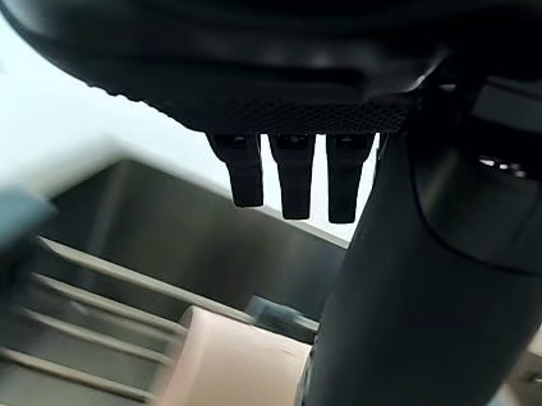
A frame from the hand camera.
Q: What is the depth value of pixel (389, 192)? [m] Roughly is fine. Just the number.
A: 0.07
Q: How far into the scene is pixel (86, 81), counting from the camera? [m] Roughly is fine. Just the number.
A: 0.06
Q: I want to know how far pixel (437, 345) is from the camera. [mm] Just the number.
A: 67
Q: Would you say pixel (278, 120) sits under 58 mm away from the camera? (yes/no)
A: no
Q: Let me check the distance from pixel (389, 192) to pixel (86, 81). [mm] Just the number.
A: 52
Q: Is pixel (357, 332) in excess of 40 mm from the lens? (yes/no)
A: yes
